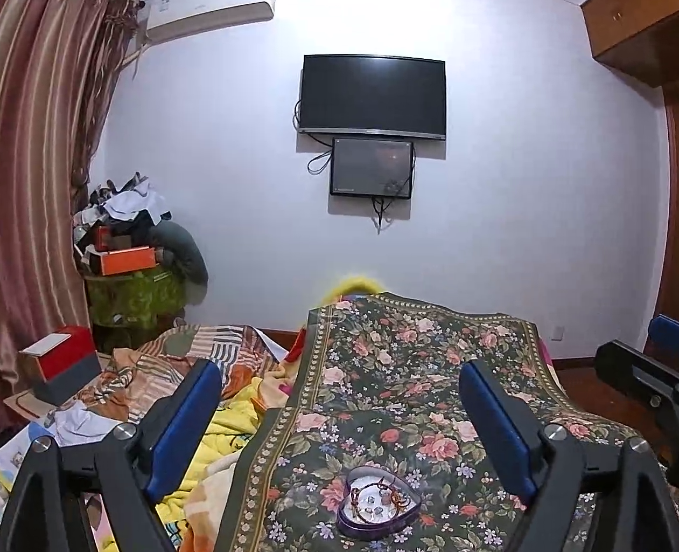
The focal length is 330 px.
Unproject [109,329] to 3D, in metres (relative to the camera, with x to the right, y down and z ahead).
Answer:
(-1.218, 0.285, 1.424)

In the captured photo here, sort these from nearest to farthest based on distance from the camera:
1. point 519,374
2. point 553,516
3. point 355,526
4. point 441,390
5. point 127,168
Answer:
point 553,516 < point 355,526 < point 441,390 < point 519,374 < point 127,168

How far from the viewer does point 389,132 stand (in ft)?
4.82

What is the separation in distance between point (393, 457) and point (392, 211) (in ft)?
4.43

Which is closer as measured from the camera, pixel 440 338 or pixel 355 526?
pixel 355 526

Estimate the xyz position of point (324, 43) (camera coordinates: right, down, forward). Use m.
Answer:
(-0.082, -1.238, 1.453)

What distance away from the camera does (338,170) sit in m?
1.52

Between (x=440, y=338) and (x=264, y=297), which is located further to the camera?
(x=264, y=297)

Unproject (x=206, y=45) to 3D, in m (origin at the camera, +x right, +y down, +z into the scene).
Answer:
(-0.788, -1.359, 1.490)

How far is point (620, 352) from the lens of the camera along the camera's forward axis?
0.10m

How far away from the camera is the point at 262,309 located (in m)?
1.79

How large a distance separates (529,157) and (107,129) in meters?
2.57

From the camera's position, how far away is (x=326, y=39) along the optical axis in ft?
4.74

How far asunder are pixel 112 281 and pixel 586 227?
100.66 inches

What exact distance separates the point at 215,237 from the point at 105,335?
84.0cm

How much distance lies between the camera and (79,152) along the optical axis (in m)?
1.39

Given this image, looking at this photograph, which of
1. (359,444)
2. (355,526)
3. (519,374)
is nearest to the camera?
(355,526)

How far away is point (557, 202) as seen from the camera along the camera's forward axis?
1516 mm

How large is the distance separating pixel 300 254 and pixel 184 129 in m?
1.00

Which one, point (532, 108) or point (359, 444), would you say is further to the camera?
point (532, 108)

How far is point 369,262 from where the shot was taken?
1.69 meters

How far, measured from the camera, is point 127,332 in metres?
1.41

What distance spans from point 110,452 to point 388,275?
5.456 feet
